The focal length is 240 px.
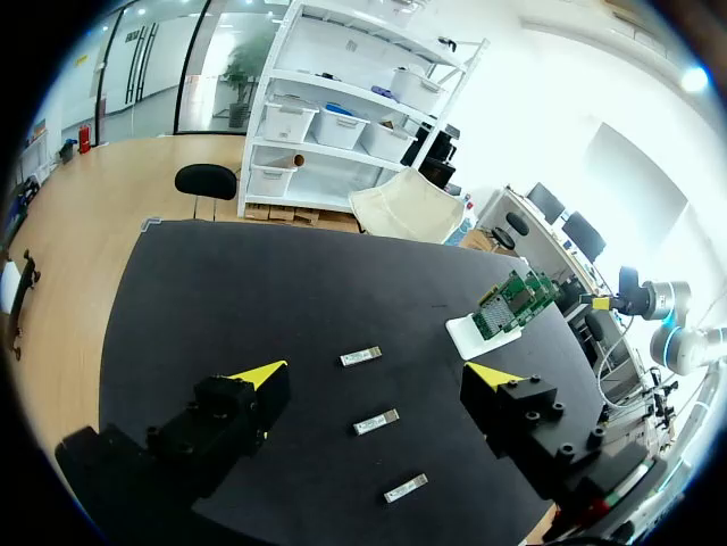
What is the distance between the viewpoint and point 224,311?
25.9cm

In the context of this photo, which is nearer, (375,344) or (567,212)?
(375,344)

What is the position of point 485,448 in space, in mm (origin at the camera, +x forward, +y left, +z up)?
(265, -168, -257)

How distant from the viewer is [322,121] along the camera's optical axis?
3.780 feet

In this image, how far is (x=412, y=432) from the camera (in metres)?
0.254

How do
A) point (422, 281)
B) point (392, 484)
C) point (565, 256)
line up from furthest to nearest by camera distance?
point (565, 256), point (422, 281), point (392, 484)

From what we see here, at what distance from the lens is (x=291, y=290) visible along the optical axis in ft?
1.077

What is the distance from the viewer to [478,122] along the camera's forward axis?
6.150 ft

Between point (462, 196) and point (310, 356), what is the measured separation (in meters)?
2.776

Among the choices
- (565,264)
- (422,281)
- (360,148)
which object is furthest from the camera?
(565,264)

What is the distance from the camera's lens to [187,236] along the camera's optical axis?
0.299 metres

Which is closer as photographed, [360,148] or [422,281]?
[422,281]

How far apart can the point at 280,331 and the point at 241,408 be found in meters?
0.232

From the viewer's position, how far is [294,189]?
5.141 ft

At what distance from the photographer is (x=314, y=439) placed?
208mm

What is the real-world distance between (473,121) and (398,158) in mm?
1171

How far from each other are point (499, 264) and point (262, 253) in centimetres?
68.5

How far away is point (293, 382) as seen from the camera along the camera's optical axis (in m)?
0.244

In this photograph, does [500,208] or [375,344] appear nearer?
[375,344]

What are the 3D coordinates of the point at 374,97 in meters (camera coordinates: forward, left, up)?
(1.116, 0.002, 1.067)

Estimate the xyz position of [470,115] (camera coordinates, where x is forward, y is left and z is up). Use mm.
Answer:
(1801, -940, 1591)

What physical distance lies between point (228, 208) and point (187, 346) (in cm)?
155.8

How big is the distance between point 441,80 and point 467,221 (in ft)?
4.246
